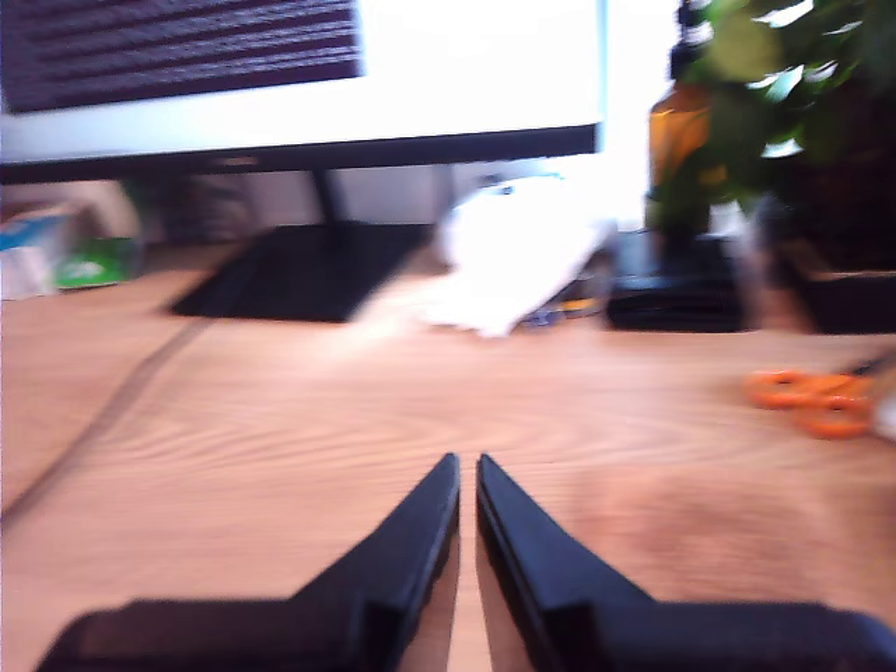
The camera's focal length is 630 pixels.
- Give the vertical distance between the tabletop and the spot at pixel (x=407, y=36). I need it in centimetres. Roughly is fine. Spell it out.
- nineteen centimetres
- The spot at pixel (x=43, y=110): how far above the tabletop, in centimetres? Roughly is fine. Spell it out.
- sixteen centimetres
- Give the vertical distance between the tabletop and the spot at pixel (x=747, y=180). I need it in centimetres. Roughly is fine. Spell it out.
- nine centimetres
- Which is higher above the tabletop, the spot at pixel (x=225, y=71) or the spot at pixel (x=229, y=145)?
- the spot at pixel (x=225, y=71)
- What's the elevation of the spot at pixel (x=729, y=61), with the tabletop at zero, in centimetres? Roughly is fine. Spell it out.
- fifteen centimetres
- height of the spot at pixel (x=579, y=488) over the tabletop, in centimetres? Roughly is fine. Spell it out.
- zero centimetres
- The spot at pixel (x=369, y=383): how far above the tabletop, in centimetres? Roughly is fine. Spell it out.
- zero centimetres
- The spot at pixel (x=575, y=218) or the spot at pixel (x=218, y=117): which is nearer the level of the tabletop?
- the spot at pixel (x=575, y=218)
